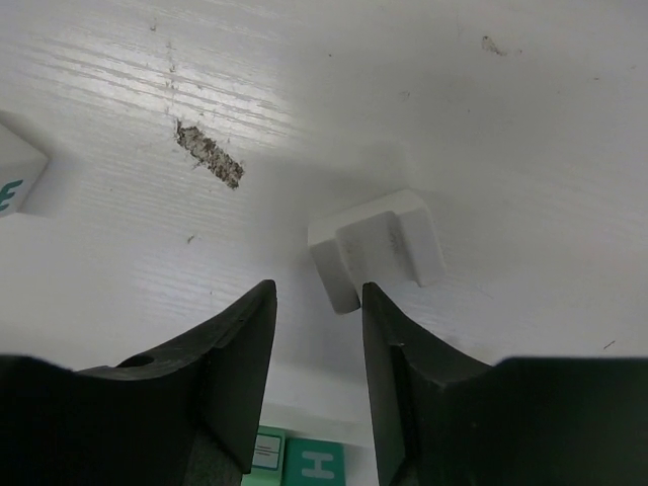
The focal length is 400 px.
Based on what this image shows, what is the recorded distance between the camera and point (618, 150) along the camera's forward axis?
16.2cm

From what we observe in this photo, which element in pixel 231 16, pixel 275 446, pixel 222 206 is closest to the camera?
pixel 231 16

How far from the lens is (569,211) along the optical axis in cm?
16.9

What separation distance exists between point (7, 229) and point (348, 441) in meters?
0.18

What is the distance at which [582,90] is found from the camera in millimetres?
154

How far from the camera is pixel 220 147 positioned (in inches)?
6.09

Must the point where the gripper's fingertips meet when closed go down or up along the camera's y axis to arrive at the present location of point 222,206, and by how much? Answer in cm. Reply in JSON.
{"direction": "up", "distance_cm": 3.3}

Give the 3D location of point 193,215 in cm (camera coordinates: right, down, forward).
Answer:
(-5.7, -1.0, 16.3)

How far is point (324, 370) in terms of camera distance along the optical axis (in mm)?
190

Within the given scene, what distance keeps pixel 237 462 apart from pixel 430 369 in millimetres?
54

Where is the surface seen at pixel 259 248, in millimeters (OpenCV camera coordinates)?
(-31, 4, 169)

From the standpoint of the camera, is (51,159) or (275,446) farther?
(275,446)

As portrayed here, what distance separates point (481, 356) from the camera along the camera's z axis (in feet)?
0.63

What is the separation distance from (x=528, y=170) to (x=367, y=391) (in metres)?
0.12

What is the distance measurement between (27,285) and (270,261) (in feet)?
0.35

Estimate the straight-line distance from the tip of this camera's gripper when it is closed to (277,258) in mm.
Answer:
30

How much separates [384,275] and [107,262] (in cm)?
11.7

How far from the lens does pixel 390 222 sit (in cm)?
14.8

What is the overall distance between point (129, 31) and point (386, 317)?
0.13m

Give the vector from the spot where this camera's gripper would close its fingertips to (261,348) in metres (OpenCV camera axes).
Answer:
(-0.016, 0.014, -0.029)

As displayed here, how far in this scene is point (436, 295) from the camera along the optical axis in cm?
18.0

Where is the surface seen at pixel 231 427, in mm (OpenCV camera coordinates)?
(-22, 41, 86)

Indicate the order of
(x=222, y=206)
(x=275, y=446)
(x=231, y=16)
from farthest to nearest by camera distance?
(x=275, y=446) → (x=222, y=206) → (x=231, y=16)

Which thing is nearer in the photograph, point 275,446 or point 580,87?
point 580,87

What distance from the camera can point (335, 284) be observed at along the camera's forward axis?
15.0 centimetres

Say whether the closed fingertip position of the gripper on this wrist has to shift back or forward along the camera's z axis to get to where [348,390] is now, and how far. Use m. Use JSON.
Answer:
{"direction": "forward", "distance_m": 0.046}

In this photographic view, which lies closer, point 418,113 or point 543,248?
point 418,113
